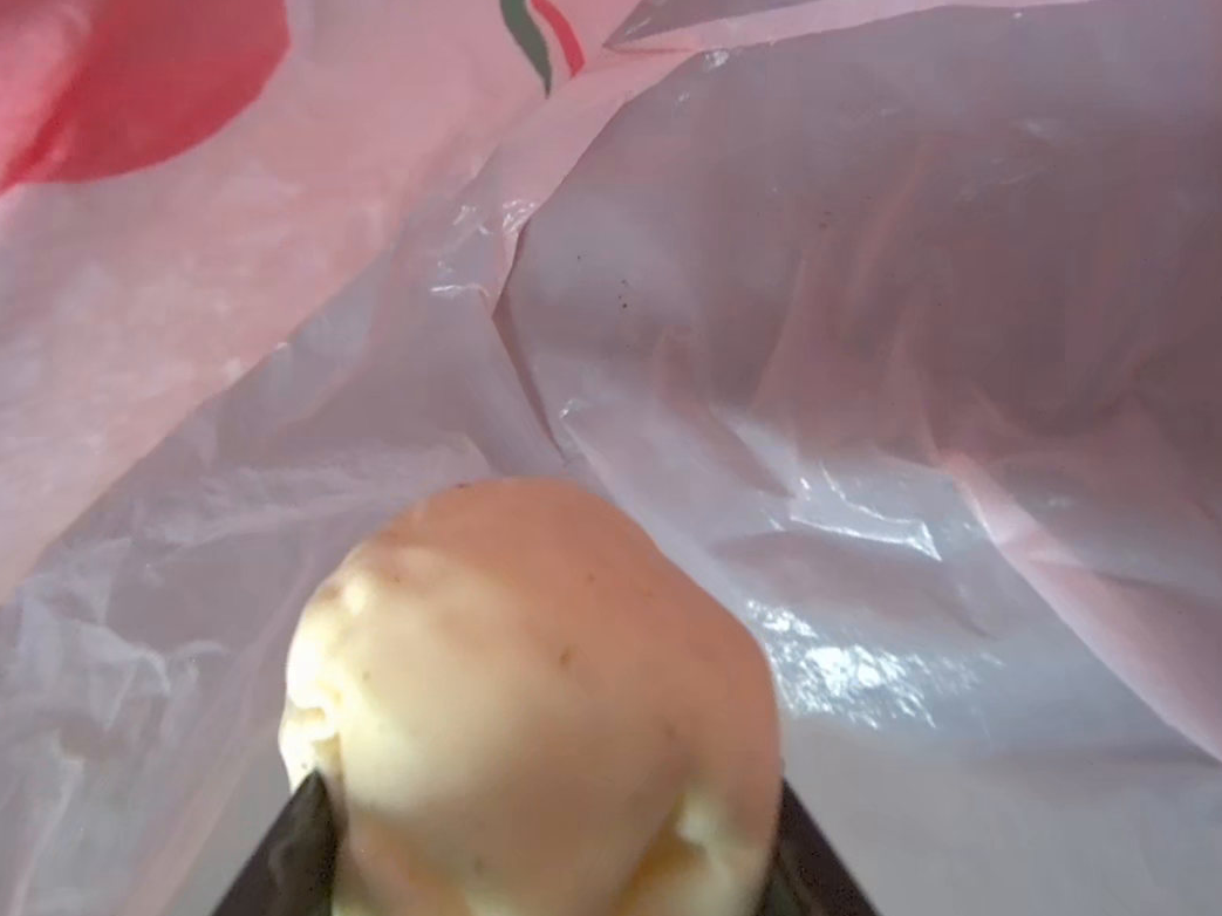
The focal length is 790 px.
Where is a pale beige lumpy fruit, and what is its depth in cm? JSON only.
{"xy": [528, 709], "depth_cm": 7.9}
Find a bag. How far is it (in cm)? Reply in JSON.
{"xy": [1051, 246], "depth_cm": 20.6}
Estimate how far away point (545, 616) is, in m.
0.085
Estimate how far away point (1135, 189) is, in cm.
19.9
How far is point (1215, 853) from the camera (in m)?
0.167
